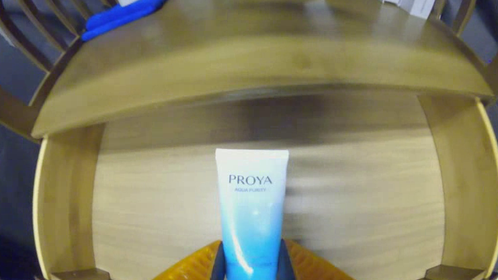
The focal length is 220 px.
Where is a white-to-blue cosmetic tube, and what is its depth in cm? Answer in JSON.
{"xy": [253, 270], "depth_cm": 11.1}
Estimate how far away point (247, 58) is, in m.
0.15
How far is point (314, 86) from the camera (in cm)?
13.5
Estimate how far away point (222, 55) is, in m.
0.15
